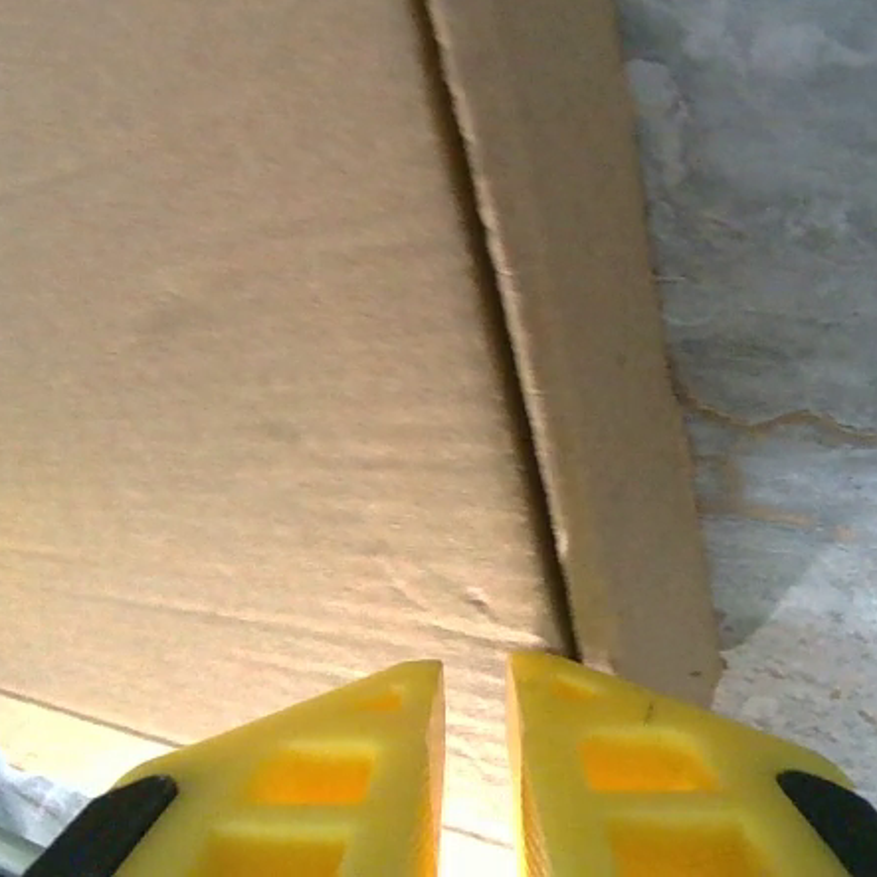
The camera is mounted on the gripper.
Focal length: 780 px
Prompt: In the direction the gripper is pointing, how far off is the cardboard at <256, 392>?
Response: 2.8 centimeters

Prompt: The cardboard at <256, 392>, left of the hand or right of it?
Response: left

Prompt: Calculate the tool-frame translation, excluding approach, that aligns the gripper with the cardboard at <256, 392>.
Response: left 3.0 centimeters, up 2.8 centimeters

